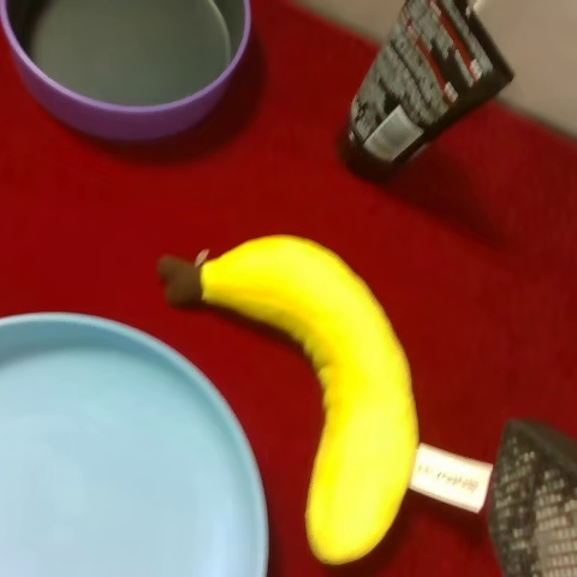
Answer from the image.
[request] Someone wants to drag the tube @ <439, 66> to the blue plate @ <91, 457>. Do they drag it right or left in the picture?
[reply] left
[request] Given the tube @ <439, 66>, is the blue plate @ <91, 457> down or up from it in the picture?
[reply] down
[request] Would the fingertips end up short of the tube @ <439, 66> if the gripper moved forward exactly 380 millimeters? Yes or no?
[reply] no
